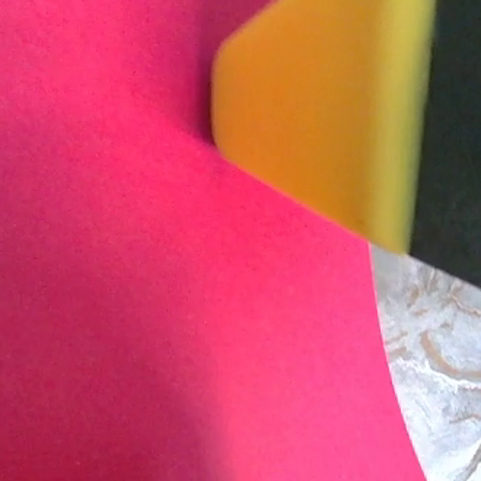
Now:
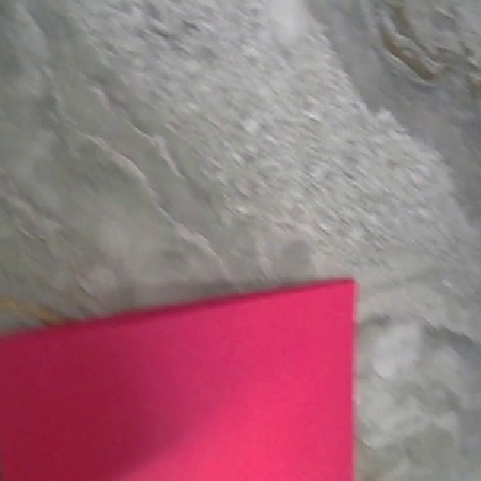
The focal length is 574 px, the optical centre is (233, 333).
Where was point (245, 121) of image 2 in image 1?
out of view
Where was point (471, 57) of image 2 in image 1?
out of view
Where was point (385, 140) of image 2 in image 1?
out of view
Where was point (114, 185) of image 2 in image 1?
out of view
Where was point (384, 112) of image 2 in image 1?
out of view
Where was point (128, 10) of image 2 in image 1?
out of view
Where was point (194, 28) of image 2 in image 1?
out of view
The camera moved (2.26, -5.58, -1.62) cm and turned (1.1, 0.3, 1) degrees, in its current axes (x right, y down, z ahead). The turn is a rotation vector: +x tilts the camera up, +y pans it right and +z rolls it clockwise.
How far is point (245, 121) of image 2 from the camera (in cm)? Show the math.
Match in image 1: out of view, so can't triangulate
Estimated depth ≈ 12.1 cm
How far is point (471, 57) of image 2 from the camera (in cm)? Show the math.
Match in image 1: out of view, so can't triangulate
Estimated depth ≈ 17.4 cm
